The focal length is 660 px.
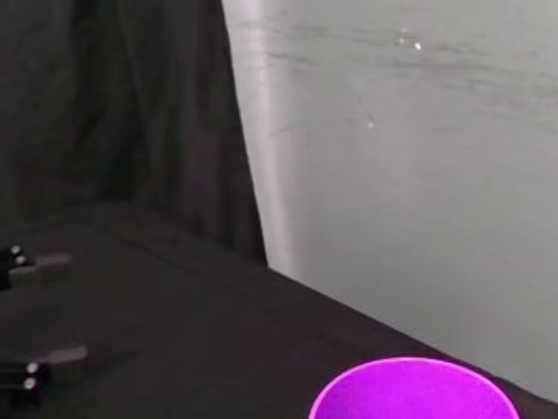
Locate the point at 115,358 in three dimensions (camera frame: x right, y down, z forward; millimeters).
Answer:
(-129, 119, 538)

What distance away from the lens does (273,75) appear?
1.050m

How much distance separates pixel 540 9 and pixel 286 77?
0.449m

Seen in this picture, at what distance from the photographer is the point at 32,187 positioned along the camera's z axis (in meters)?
0.889

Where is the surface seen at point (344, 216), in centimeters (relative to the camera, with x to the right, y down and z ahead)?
(10.4, 1.2, 101.5)

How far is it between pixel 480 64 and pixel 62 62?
0.523 metres

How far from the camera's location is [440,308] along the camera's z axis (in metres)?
0.907

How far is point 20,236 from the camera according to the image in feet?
2.658

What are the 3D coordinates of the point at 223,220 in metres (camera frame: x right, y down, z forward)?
(-0.085, 0.018, 1.062)

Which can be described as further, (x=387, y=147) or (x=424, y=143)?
(x=387, y=147)

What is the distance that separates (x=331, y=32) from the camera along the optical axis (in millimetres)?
920

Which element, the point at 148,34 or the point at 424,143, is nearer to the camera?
the point at 424,143

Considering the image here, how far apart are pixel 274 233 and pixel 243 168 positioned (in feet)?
0.563

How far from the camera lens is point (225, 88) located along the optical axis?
1.004 metres

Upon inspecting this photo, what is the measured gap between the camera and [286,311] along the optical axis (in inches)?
22.89

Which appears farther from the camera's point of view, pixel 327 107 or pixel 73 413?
pixel 327 107

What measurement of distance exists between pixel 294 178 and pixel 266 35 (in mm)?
229

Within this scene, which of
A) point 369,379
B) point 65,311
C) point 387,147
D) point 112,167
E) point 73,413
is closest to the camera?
point 369,379

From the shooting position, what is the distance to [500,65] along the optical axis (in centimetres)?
71.9

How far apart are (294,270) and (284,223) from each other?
88 millimetres

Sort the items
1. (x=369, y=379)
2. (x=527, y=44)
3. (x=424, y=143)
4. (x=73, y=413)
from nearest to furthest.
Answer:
(x=369, y=379), (x=73, y=413), (x=527, y=44), (x=424, y=143)

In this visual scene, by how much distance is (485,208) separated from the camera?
2.597 ft

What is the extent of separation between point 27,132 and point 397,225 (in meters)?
0.501
